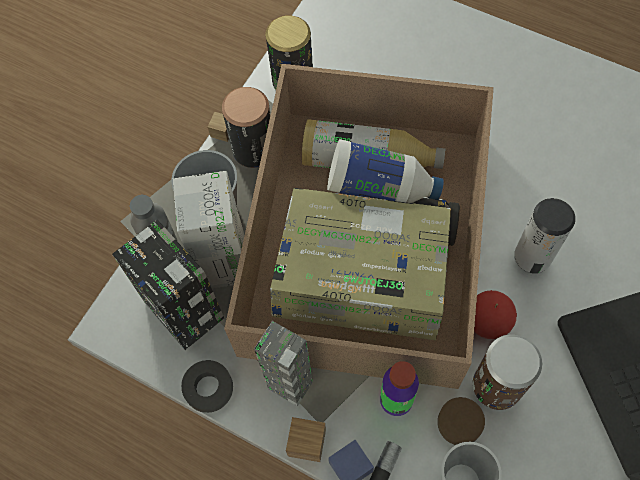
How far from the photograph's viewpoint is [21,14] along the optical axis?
83.46 inches

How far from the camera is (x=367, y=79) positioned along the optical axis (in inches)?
44.22

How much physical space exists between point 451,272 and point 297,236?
0.246 meters

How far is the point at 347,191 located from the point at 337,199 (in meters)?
0.019

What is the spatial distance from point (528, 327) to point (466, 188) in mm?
225

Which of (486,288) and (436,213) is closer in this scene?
(436,213)

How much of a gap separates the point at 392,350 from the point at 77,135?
4.183 ft

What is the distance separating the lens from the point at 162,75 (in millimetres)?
2023

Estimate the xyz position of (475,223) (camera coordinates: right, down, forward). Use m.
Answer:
(0.204, -0.022, 1.041)

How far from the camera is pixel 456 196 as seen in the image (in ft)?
3.829

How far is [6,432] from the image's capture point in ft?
5.431

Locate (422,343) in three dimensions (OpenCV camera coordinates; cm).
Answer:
(13.9, 14.0, 107.6)

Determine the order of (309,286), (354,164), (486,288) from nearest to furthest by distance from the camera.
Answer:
(309,286)
(354,164)
(486,288)

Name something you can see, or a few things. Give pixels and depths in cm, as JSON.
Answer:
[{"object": "cube", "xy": [351, 462], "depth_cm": 97.7}, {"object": "box", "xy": [170, 283], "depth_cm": 94.0}]

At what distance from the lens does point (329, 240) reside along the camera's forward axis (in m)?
1.002

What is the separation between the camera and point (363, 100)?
1171mm

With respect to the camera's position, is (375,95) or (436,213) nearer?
(436,213)

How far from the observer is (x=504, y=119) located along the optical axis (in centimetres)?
122.3
